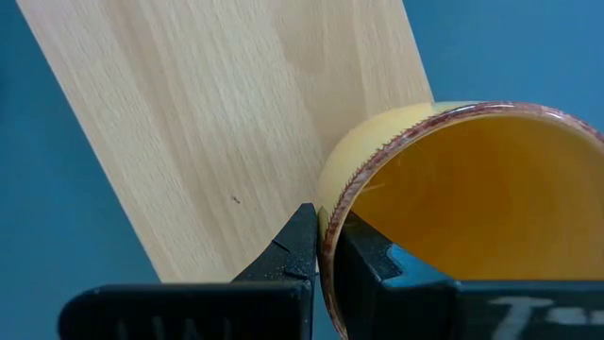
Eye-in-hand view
Which is closest to the camera between point (x=499, y=216) and point (x=478, y=46)?
=> point (x=499, y=216)
How far away from the viewer does point (x=174, y=172) sit (cm)? Just the number.
=> 19
Depth to point (x=343, y=101), please. Report lengths in cm. Just the number.
=> 19
For point (x=481, y=206) and point (x=48, y=290), whose distance to the camera is larger?
=> point (x=48, y=290)
What's the distance between point (x=481, y=206) and point (x=343, y=101) (cm)? Just the number.
=> 10
Estimate how far from the lens point (x=146, y=181) is. Report lengths in cm. Just the number.
=> 20
